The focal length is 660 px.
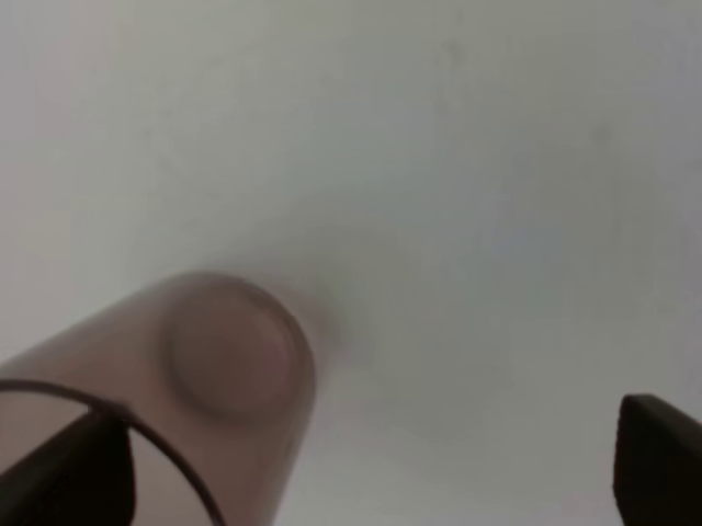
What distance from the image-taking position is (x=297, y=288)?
7.85 inches

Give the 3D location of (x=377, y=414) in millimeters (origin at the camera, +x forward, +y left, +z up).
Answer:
(207, -9, -46)

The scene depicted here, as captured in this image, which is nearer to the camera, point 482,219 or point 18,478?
point 18,478

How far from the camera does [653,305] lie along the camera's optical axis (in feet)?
0.623

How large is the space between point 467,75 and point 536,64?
18 mm

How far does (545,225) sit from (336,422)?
8.8cm

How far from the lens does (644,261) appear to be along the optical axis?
187mm

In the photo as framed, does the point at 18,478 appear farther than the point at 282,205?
No

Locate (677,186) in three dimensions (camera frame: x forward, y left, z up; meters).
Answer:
(0.182, -0.089, 0.022)

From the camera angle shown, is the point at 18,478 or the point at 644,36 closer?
the point at 18,478

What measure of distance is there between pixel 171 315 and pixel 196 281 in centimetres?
1.3

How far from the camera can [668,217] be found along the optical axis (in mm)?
184

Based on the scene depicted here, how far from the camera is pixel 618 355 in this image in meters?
0.195

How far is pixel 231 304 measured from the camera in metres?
0.201

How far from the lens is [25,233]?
0.669ft

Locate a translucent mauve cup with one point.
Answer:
(208, 372)

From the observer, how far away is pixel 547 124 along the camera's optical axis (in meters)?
0.181

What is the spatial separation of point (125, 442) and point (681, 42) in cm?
16.4
